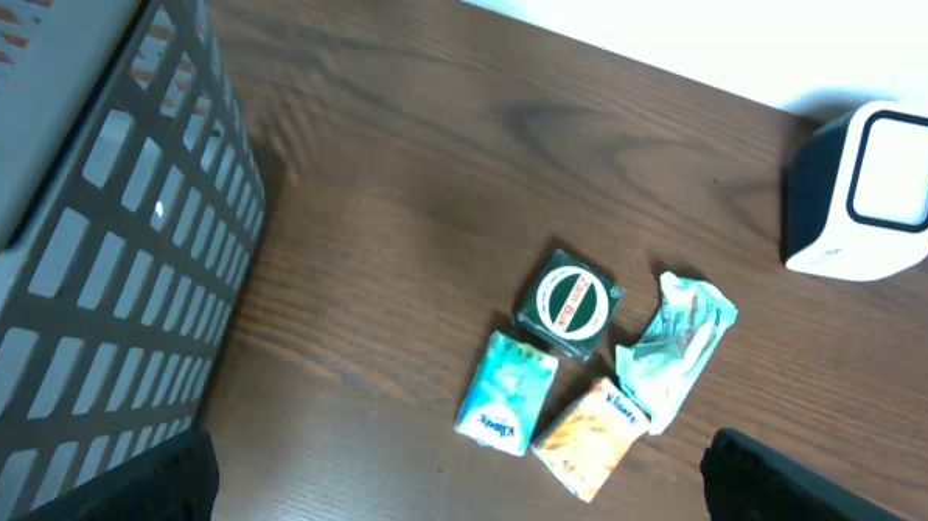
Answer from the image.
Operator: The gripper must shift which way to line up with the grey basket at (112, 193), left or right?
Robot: Left
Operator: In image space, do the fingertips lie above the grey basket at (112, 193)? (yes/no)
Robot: No
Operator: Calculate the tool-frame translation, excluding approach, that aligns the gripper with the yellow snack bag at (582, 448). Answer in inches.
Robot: 3.5 inches to the right, 7.4 inches down
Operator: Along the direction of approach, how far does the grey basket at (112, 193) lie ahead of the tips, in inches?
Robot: Approx. 3.4 inches
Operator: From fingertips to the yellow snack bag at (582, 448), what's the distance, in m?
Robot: Approx. 0.283 metres
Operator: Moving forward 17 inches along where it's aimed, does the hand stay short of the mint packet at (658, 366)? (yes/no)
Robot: No
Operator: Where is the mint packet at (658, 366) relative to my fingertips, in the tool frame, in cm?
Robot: 14.5 centimetres to the right, 14.3 centimetres down, 22.8 centimetres forward
